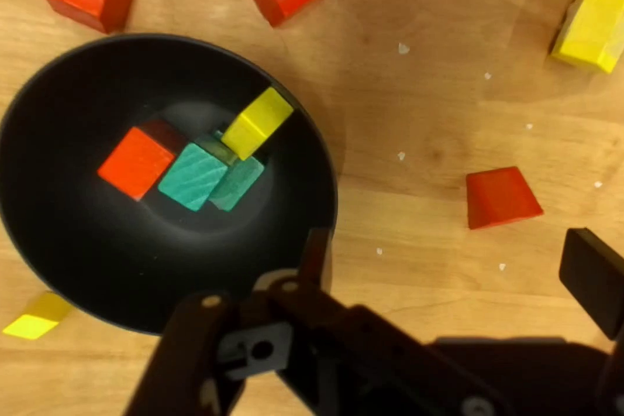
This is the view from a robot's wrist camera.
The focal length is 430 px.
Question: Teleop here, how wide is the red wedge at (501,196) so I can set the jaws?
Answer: Approximately 4.6 centimeters

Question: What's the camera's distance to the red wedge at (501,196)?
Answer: Approximately 30.3 centimeters

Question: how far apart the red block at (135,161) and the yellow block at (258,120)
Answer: Approximately 7.7 centimeters

